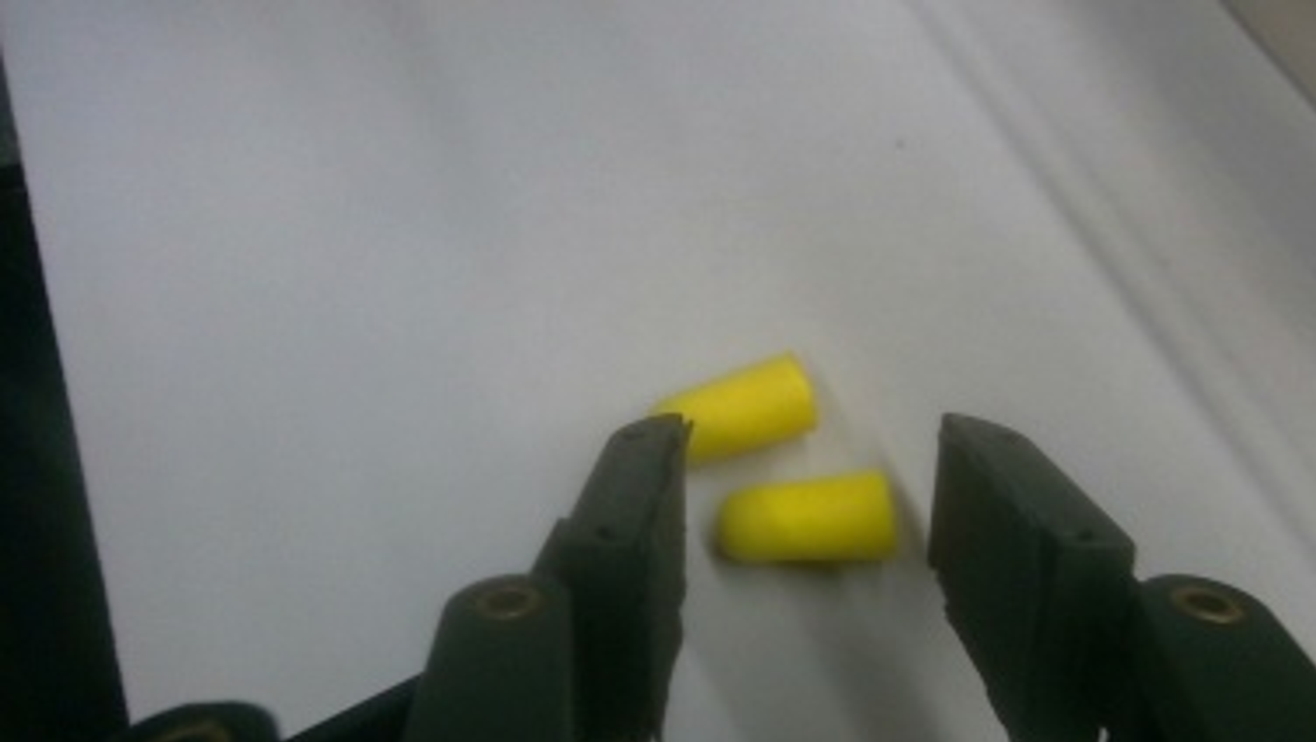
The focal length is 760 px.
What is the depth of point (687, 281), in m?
0.128
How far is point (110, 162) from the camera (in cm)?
13.2
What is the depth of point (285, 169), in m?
0.133
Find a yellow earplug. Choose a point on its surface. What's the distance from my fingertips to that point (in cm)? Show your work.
Where the fingertips would meet: at (800, 464), depth ≈ 11.2 cm
Yellow earplug: at (820, 519), depth ≈ 10.9 cm
Ahead = object depth - fingertip depth = 10.9 - 11.2 = -0.3 cm
Right of the fingertips ≈ 0.3 cm
Down from the fingertips ≈ 0.8 cm
Distance = √(ahead² + right² + down²) = √((-0.3)² + 0.3² + 0.8²) = 0.9 cm
